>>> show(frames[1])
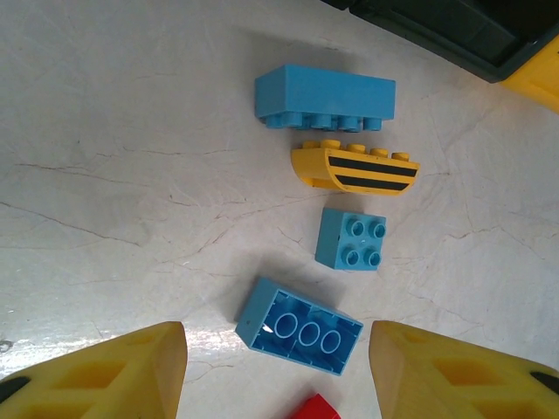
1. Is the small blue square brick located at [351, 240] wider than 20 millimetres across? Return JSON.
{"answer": true}
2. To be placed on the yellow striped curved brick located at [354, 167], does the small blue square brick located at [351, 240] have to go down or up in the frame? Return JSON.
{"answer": "up"}
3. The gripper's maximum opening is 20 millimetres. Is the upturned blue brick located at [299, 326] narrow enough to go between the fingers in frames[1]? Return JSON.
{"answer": false}
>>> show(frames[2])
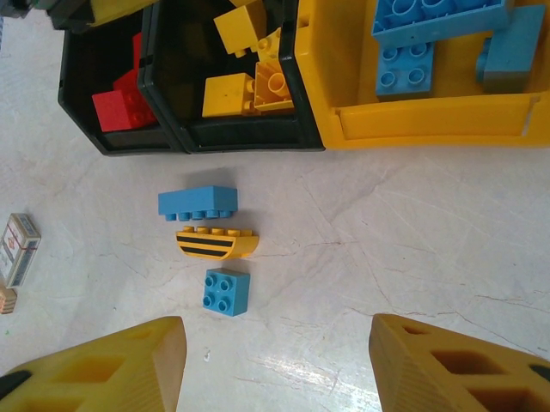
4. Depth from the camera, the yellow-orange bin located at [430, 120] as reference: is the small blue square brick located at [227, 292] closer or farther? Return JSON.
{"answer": "farther"}
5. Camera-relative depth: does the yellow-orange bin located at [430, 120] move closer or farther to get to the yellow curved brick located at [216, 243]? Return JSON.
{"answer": "farther"}
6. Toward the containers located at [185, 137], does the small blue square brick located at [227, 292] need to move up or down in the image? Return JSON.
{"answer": "up"}
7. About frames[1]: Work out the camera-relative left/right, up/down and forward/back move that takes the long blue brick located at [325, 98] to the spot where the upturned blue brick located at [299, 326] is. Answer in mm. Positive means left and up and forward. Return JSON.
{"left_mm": 10, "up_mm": -109, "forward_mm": 23}
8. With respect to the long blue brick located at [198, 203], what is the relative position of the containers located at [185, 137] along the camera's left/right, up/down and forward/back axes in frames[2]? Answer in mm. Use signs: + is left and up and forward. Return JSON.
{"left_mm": 9, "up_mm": 52, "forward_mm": -7}
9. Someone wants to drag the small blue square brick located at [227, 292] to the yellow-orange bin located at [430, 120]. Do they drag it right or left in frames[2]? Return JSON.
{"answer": "right"}
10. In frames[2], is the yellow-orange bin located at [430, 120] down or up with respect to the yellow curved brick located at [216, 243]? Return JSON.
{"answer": "up"}
